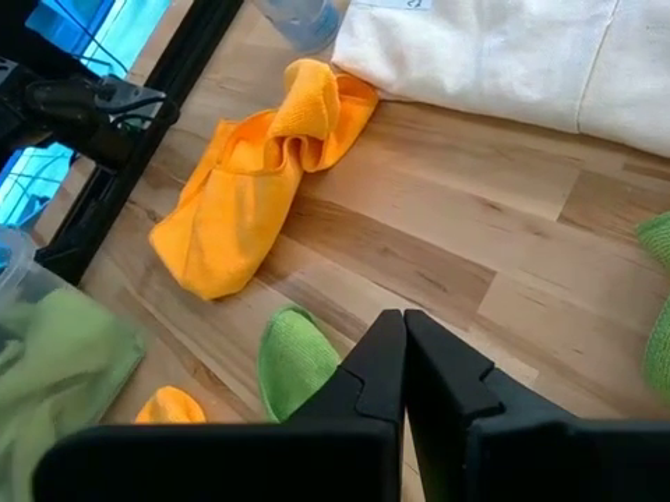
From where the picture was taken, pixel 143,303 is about 484 millimeters away.
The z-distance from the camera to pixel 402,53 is 348 millimeters.
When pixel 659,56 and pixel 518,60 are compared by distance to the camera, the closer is pixel 659,56.
